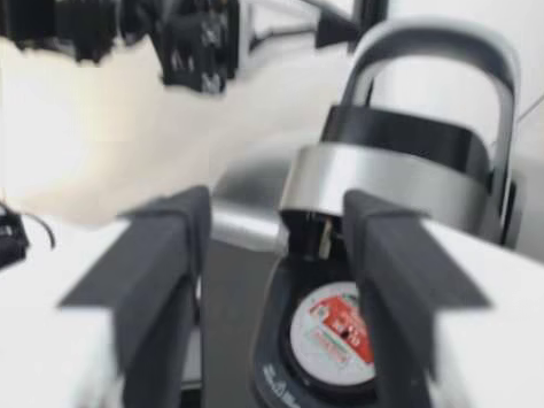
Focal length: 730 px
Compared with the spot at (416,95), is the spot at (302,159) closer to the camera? yes
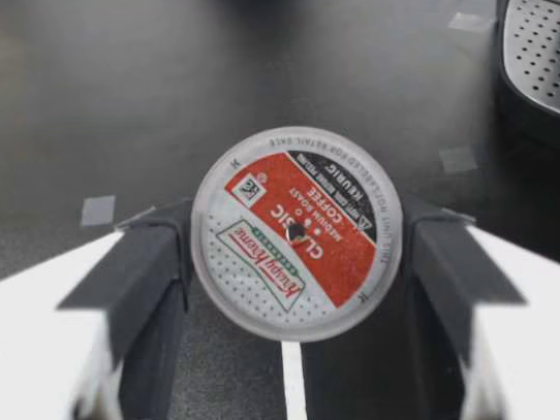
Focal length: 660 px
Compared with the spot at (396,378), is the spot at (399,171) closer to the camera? no
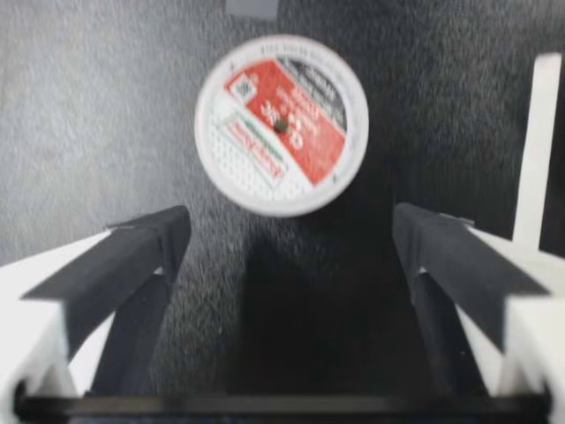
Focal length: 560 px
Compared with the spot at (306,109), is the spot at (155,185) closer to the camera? no
